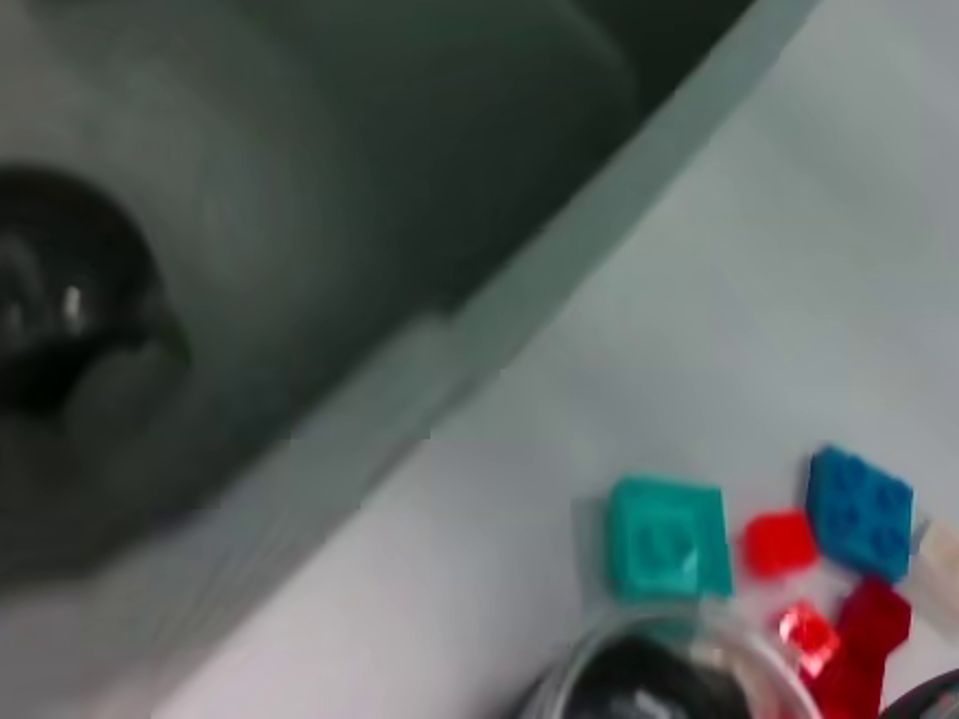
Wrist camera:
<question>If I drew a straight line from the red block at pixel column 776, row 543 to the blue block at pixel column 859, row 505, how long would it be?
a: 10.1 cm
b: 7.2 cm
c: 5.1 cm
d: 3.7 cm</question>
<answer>d</answer>
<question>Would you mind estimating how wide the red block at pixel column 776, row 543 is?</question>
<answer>2.0 cm.</answer>
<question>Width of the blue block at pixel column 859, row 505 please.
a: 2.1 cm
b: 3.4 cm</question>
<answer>b</answer>
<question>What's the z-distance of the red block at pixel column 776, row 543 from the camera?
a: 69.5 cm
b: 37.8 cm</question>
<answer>b</answer>
